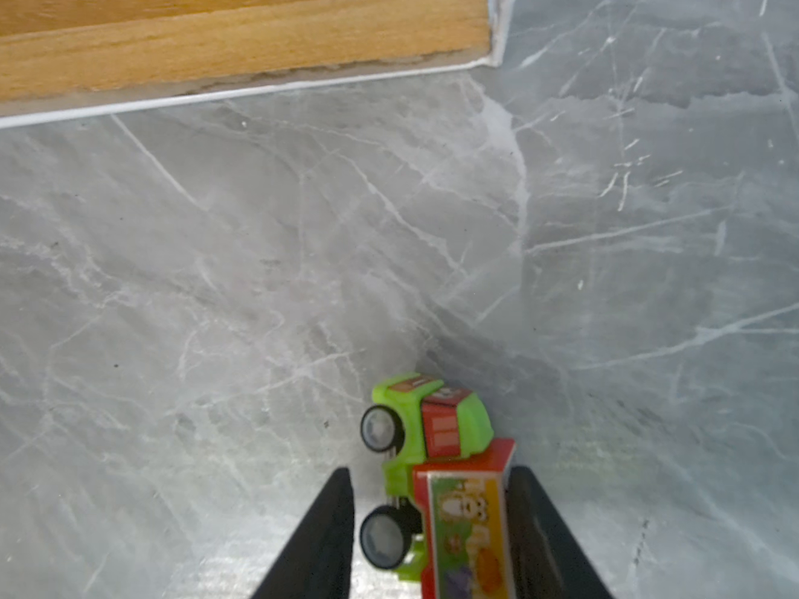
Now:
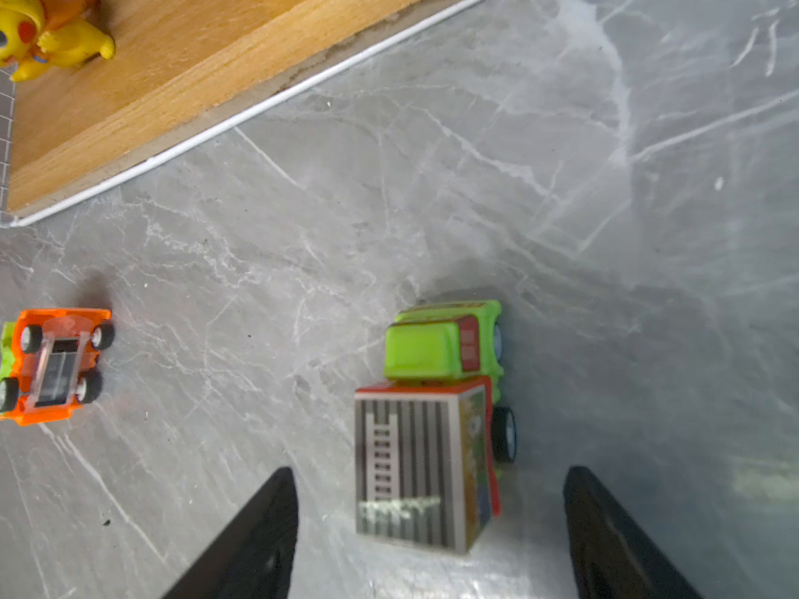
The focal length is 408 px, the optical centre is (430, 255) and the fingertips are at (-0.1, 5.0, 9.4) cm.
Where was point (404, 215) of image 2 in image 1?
[320, 261]
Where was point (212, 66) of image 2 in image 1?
[91, 38]
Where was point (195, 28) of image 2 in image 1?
out of view
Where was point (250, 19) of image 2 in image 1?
[155, 2]
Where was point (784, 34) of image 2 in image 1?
[632, 183]
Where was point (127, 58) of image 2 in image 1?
out of view
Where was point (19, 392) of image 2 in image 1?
out of view
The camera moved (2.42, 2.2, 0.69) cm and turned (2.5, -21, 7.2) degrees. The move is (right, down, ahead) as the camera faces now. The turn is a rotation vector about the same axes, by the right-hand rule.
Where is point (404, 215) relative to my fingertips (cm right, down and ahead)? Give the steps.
In image 1: (320, 261)
Lens distortion: small
Without the rotation = (320, 261) rotated by (-2.5, 21, -7.2) degrees = (475, 283)
Parallax in x = 475 - 404 = 71 px
Pixels from centre = 475 - 430 = 45 px
Depth = (focal length × move right - pixels from centre × move ahead) / parallax = (408 × 2.42 - 45 × 0.69) / 71 = (987.36 - 31.05) / 71 = 956.31 / 71 = 13.5 cm
Right of the camera = (x - centre x) × depth / focal length = (404 - 430) × 13.5 / 408 = -0.9 cm
Down from the camera = (y - centre y) × depth / focal length = (215 - 255) × 13.5 / 408 = -1.3 cm
From the fingertips = (right, down, depth) - fingertips = (-0.9, -1.3, 13.5) - (-0.1, 5.0, 9.4) = (-0.8, -6.3, 4.1) cm
Between the fingers? no
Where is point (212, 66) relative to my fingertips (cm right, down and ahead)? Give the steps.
In image 1: (91, 38)
Lens distortion: small
Without the rotation = (91, 38) rotated by (-2.5, 21, -7.2) degrees = (278, 126)
Parallax in x = 278 - 212 = 66 px
Pixels from centre = 278 - 430 = -152 px
Depth = (focal length × move right - pixels from centre × move ahead) / parallax = (408 × 2.42 - (-152) × 0.69) / 66 = (987.36 - (-104.88)) / 66 = 1092.24 / 66 = 16.5 cm
Right of the camera ≈ -8.8 cm
Down from the camera ≈ -7.2 cm
From the fingertips = (right, down, depth) - fingertips = (-8.8, -7.2, 16.5) - (-0.1, 5.0, 9.4) = (-8.7, -12.2, 7.1) cm
Between the fingers? no
